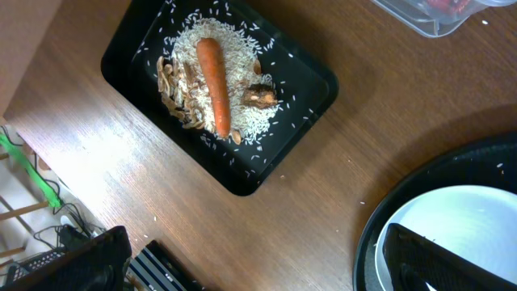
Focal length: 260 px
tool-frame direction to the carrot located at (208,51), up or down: Up
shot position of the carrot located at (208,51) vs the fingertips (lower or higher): Higher
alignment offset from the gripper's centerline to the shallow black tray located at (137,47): Left by 17.4 cm and up by 3.5 cm
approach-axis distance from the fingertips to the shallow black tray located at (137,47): 32.5 cm
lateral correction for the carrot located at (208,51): Left
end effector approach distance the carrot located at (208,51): 26.6 cm
